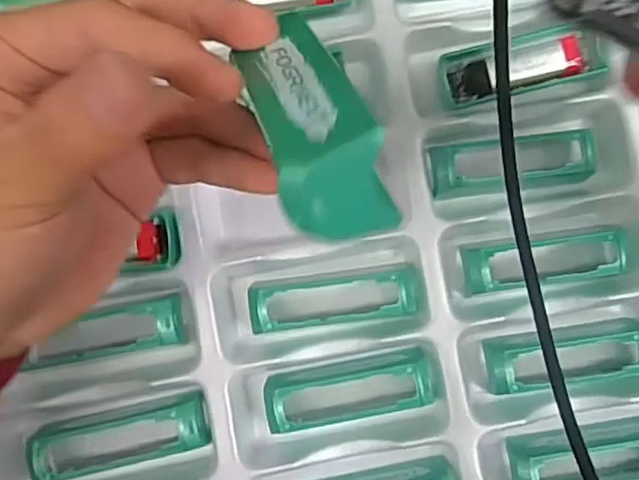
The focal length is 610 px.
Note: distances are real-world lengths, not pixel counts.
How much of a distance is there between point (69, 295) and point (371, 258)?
156 mm

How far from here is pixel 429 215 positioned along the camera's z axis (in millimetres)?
297

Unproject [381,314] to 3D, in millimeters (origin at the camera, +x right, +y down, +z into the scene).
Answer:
(30, 35, 289)

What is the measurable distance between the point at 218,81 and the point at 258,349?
187 millimetres

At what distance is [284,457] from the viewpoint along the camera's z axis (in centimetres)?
30.7

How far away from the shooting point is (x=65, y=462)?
31.8 cm

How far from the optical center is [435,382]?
298mm

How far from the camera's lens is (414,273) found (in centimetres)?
30.2

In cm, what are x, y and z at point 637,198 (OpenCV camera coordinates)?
(15.8, -2.0, 29.0)

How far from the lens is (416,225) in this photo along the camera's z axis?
0.977ft

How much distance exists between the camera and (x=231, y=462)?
11.53 inches

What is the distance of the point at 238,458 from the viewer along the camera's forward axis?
0.29 metres

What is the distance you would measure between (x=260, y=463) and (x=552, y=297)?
0.17 metres

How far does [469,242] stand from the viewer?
12.25 inches

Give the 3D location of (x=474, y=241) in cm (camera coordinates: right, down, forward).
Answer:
(8.1, 0.1, 31.1)
